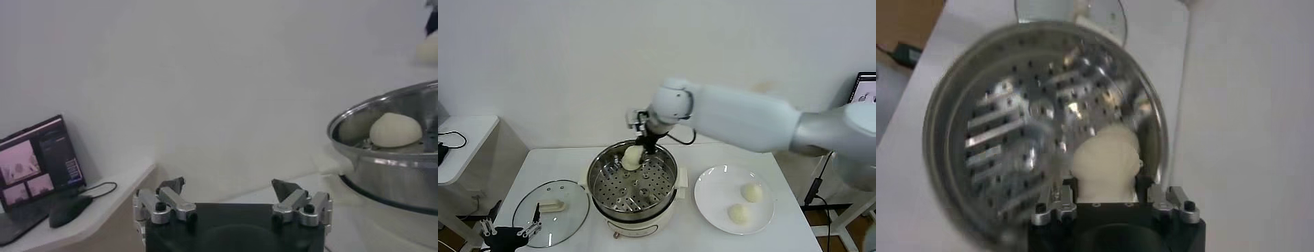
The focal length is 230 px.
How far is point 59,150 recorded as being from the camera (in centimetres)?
79.0

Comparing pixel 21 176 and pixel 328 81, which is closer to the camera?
pixel 328 81

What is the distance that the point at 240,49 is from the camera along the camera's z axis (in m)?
0.662

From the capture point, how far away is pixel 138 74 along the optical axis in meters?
0.726

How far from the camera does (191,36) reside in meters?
0.679

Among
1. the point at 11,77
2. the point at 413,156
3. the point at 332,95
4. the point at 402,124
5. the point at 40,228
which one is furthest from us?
the point at 11,77

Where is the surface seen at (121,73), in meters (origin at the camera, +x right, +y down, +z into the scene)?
(-0.319, -0.183, 0.735)

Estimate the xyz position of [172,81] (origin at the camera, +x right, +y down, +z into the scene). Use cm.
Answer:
(-14.6, -15.3, 71.2)

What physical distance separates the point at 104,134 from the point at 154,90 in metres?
0.245

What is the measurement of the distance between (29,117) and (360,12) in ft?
3.669

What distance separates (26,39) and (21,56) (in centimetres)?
6.2

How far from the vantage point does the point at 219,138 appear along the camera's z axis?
2.365ft

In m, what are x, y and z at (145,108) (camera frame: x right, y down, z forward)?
(-0.242, -0.070, 0.743)

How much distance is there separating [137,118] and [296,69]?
1.722 feet

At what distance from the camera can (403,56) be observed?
0.592m

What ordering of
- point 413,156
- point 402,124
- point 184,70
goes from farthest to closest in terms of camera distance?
point 184,70 > point 402,124 > point 413,156

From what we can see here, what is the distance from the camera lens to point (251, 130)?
0.699 meters

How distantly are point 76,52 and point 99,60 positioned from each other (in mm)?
89

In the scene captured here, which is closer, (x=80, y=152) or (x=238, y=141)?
(x=238, y=141)

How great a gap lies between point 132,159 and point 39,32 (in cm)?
52.6

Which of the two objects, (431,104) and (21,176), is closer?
(431,104)

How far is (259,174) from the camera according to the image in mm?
720

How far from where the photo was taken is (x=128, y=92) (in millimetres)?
742
